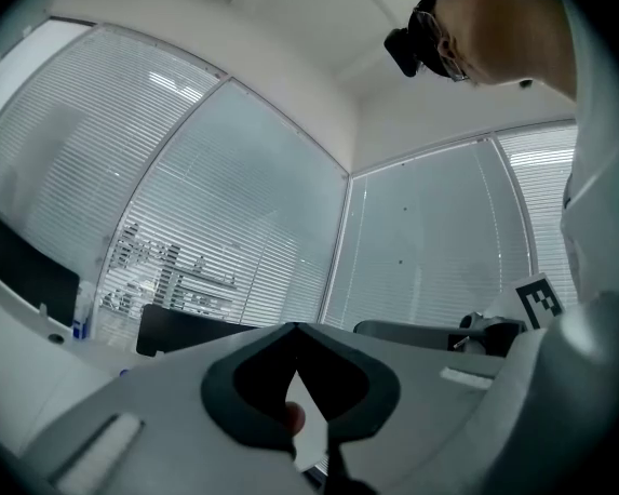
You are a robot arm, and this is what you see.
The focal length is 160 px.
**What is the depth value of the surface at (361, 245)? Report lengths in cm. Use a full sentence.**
Measured from the camera, the surface at (361, 245) is 112 centimeters away.

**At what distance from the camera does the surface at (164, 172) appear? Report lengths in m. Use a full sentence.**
The camera sees the surface at (164, 172) at a depth of 0.50 meters.

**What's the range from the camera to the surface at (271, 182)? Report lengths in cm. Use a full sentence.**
From where the picture was taken, the surface at (271, 182) is about 87 centimeters away.

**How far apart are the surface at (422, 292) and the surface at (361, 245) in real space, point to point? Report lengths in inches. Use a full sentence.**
As the crow flies, the surface at (422, 292) to the surface at (361, 245) is 19 inches.

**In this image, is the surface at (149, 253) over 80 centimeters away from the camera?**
no

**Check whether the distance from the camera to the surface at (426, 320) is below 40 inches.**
yes

